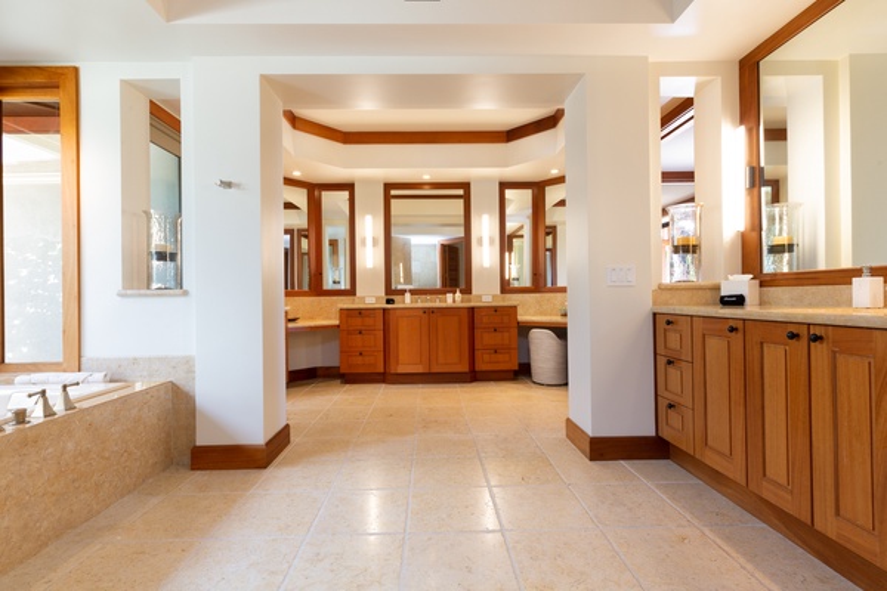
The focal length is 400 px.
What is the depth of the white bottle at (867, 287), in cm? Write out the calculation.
Endpoints: (869, 265), (869, 308)
True span ≈ 17.8 cm
Span in the image = 308 − 265 = 43 px
Distance = focal length × true span ÷ span in the image = 400 × 17.8 ÷ 43 = 165.6 cm
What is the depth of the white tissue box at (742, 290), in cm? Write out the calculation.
Endpoints: (719, 292), (759, 292)
True span ≈ 22.6 cm
Span in the image = 759 − 719 = 40 px
Distance = focal length × true span ÷ span in the image = 400 × 22.6 ÷ 40 = 226.0 cm
